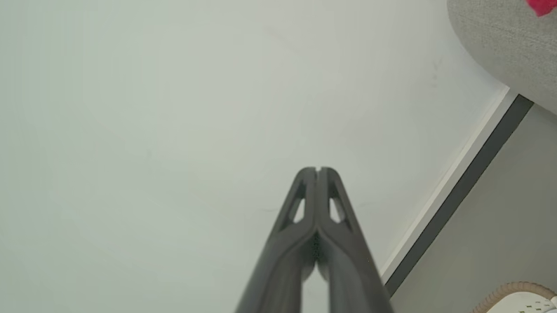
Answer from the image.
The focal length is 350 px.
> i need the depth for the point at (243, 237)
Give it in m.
0.720 m
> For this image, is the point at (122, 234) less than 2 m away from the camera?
Yes
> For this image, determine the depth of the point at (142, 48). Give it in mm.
548 mm
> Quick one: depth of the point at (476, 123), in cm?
59.9 cm
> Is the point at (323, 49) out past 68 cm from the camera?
No
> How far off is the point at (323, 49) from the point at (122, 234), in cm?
52.9 cm
